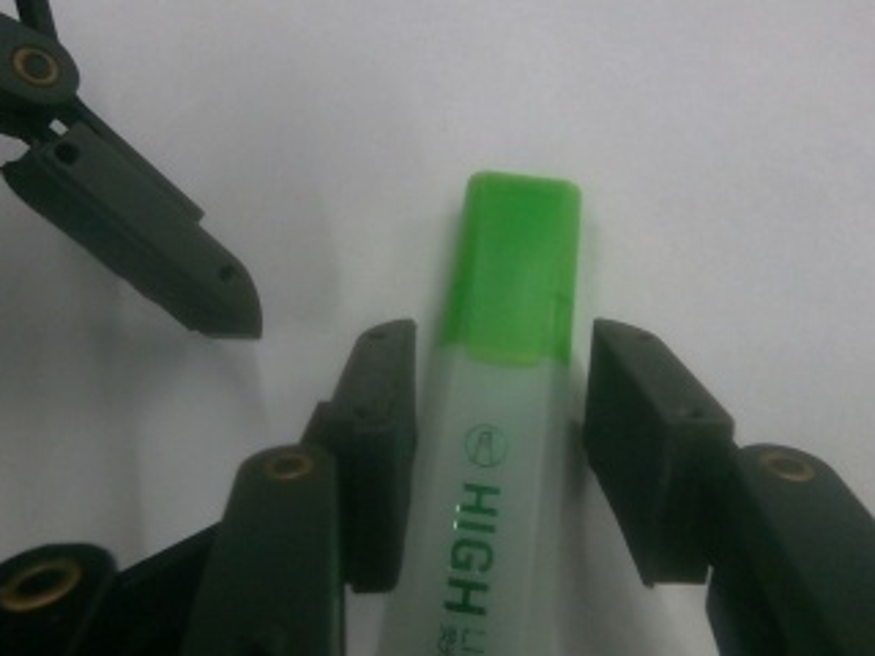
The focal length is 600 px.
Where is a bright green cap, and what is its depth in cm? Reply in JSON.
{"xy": [512, 280], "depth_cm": 9.6}
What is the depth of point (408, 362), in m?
0.09
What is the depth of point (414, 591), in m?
0.08
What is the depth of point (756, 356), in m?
0.12
